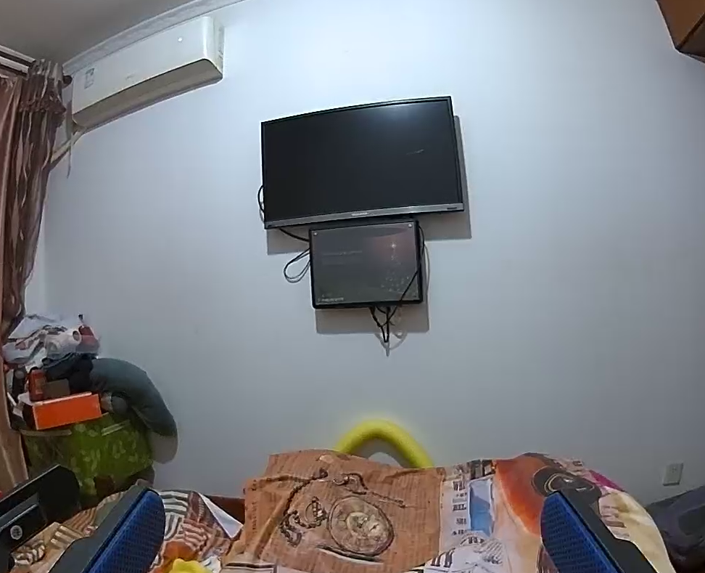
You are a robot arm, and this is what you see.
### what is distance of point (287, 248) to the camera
171 cm

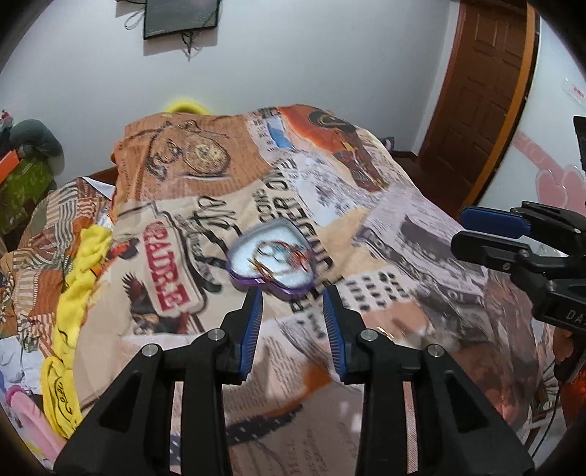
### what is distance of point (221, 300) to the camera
24 cm

